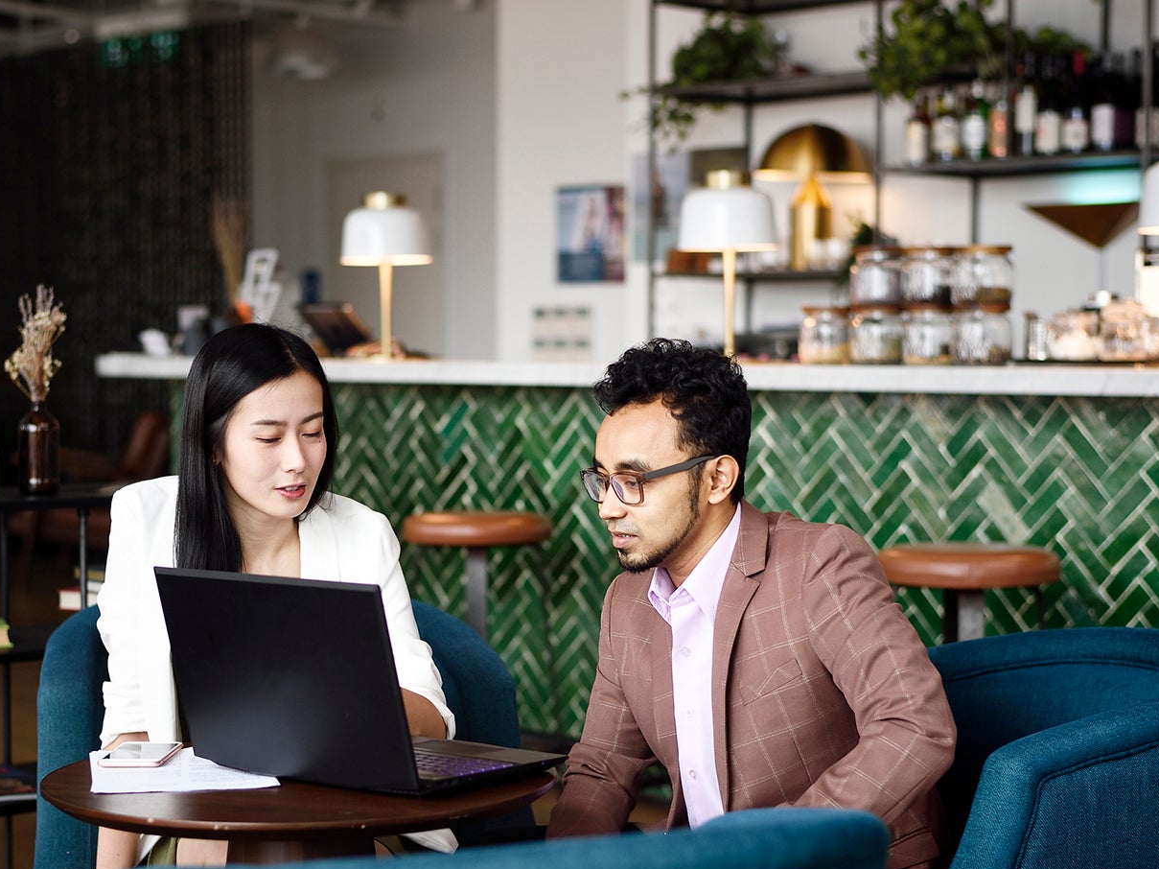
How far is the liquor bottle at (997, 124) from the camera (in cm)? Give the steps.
Edges: (999, 82), (999, 158)
Physical size ~ 28.1 cm
Size in the image = 158 - 82 = 76 px
Focal length ~ 1730 px
Distance = focal length * physical size / size in the image = 1730 * 28.1 / 76 = 639.6 cm
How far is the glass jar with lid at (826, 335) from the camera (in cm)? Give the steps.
Edges: (823, 307), (823, 364)
Physical size ~ 16.1 cm
Size in the image = 364 - 307 = 57 px
Distance = focal length * physical size / size in the image = 1730 * 16.1 / 57 = 488.6 cm
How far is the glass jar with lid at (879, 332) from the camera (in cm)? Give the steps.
Edges: (876, 307), (876, 364)
Physical size ~ 15.4 cm
Size in the image = 364 - 307 = 57 px
Distance = focal length * physical size / size in the image = 1730 * 15.4 / 57 = 467.4 cm
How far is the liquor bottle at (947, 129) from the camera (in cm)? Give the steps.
Edges: (944, 89), (946, 162)
Physical size ~ 27.7 cm
Size in the image = sqrt((946 - 944)**2 + (162 - 89)**2) = 73 px
Distance = focal length * physical size / size in the image = 1730 * 27.7 / 73 = 656.5 cm
